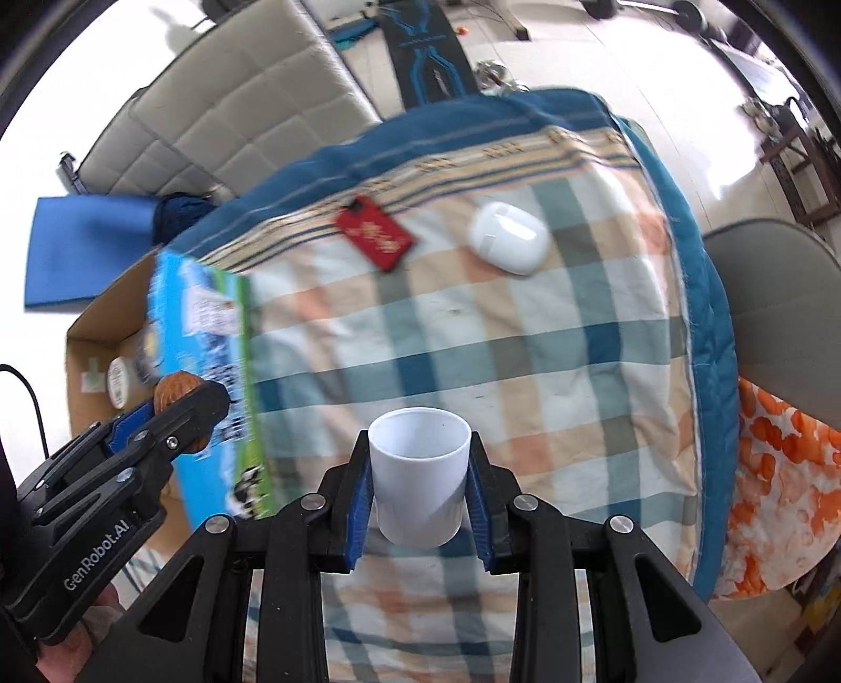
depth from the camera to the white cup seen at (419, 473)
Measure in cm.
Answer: approx. 9.2 centimetres
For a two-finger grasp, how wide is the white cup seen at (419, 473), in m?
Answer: approx. 0.030 metres
